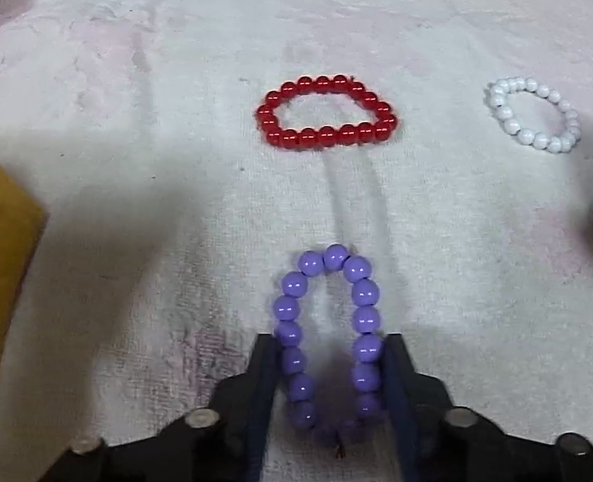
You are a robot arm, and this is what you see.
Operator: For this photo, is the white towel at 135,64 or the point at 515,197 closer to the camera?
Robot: the point at 515,197
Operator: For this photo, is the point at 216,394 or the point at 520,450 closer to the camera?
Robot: the point at 520,450
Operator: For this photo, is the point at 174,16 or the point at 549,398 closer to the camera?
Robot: the point at 549,398
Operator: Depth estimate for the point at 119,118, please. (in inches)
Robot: 7.3 in
